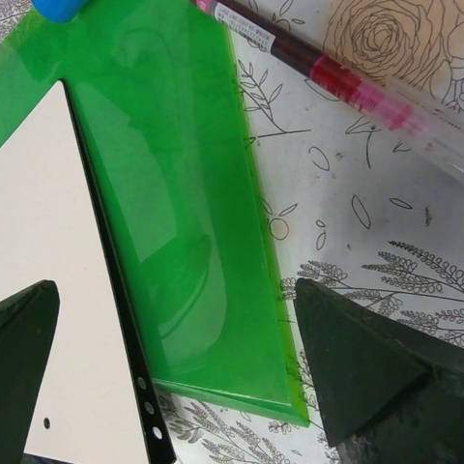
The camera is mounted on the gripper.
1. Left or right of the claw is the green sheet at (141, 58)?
left
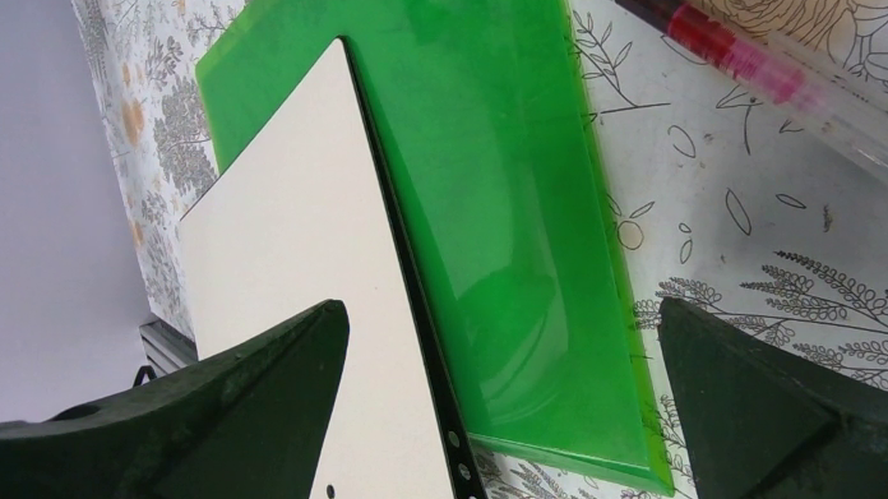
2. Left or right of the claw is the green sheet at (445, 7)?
left
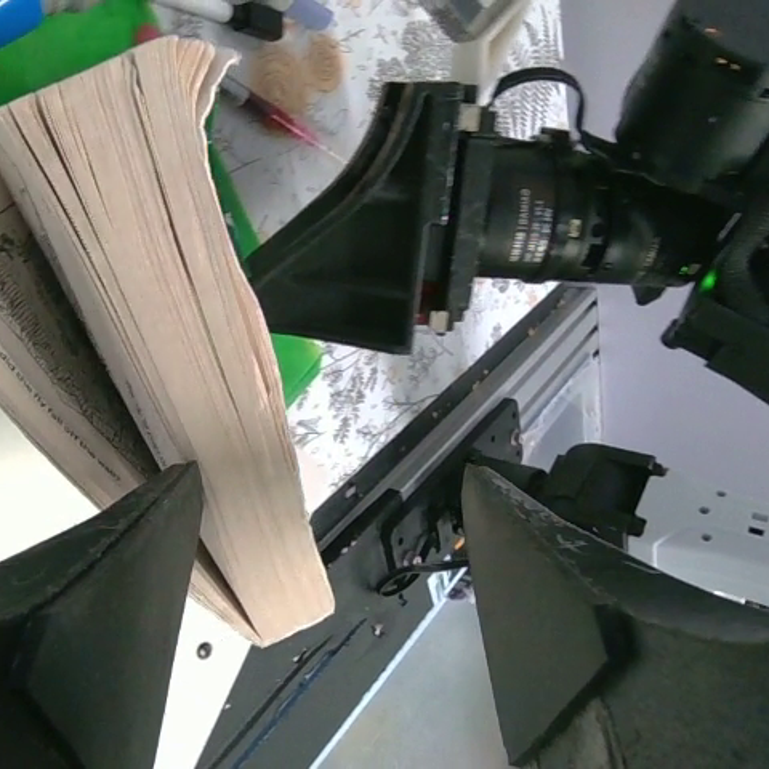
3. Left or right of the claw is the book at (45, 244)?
left
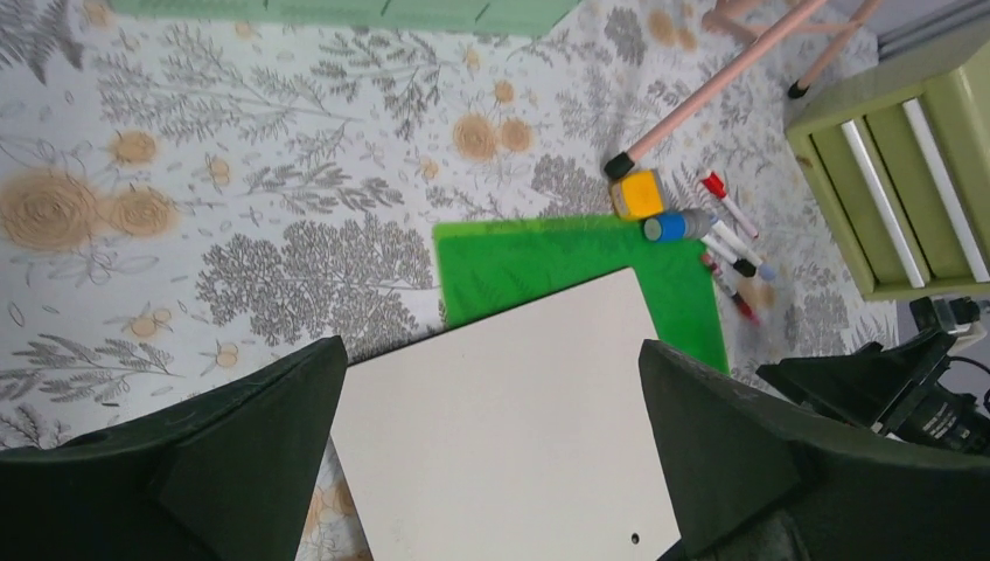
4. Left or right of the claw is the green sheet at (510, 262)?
right
